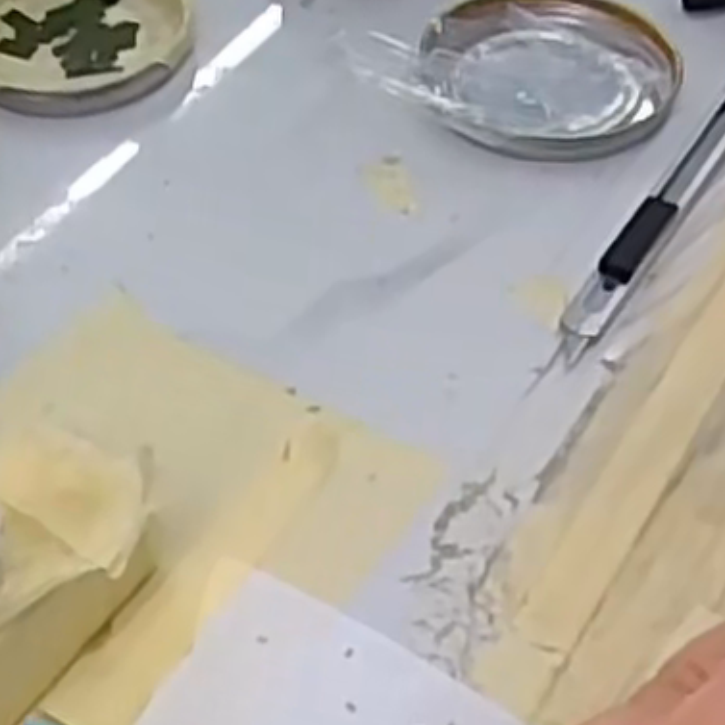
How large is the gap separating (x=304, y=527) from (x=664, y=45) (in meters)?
0.22

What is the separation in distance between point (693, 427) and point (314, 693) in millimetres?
118

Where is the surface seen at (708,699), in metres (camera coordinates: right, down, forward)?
(0.040, 0.040, 0.159)

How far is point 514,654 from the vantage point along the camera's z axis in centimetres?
29.3

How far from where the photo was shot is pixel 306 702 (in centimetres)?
28.1

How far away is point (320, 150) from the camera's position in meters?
0.40

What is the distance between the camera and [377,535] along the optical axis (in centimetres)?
31.3

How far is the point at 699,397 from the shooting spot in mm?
340

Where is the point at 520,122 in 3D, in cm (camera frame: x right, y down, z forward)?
(4.7, -7.2, 40.9)

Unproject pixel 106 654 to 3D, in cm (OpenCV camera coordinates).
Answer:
(-5.6, 6.5, 28.4)

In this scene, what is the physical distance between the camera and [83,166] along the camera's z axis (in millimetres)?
396

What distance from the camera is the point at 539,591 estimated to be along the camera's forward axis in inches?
11.92

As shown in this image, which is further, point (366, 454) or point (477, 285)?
point (477, 285)

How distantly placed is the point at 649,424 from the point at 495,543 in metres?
0.05

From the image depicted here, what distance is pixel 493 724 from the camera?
279 millimetres

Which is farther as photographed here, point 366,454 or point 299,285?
point 299,285

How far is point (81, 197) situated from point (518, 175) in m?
0.13

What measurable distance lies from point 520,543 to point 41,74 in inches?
8.97

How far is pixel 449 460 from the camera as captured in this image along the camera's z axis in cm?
32.9

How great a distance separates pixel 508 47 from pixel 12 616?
0.892ft
